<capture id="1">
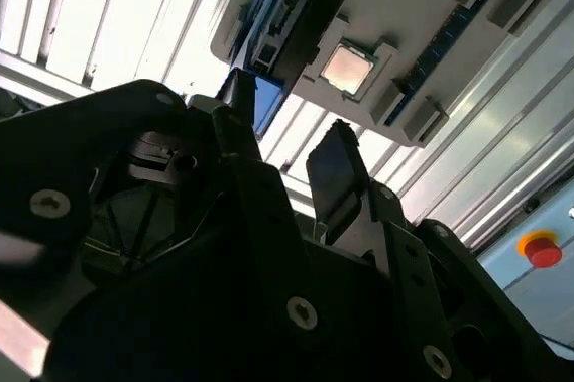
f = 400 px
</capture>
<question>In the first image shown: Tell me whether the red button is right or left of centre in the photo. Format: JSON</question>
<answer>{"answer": "right"}</answer>
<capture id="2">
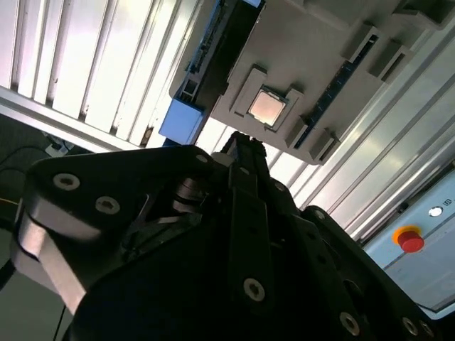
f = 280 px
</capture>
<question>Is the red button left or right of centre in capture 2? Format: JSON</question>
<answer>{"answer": "right"}</answer>
